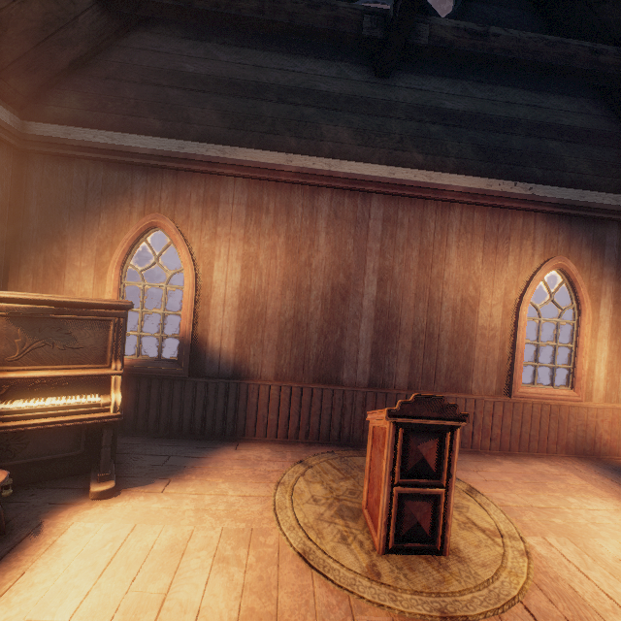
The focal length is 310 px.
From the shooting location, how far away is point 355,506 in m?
3.13

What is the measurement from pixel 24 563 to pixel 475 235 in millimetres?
5975

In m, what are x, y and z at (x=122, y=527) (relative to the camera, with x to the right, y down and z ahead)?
(-1.57, 1.82, 2.60)

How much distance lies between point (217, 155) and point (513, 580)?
5476mm

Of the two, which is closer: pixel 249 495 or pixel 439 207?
pixel 249 495

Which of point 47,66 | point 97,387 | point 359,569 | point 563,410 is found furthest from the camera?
point 563,410

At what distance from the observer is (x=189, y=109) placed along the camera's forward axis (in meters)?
4.44

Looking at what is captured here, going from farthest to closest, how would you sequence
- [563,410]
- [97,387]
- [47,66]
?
1. [563,410]
2. [47,66]
3. [97,387]

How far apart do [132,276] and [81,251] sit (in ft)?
9.31

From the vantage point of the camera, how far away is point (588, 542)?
2.90 metres

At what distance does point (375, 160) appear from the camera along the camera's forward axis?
465cm

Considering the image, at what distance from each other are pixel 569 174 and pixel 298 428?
5.76m

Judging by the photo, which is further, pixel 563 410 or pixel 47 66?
pixel 563 410

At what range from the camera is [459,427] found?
2566mm

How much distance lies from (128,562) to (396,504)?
2061 millimetres

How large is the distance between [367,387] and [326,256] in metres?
2.04

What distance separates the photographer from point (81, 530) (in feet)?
8.30

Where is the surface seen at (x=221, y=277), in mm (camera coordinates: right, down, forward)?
(-1274, -467, 4457)

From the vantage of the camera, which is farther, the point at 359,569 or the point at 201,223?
the point at 201,223

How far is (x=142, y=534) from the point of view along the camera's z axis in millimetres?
2543

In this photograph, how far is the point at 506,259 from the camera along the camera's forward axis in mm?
4781

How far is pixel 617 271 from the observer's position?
16.2 ft

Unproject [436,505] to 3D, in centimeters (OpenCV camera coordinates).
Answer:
(104, 161, 257)
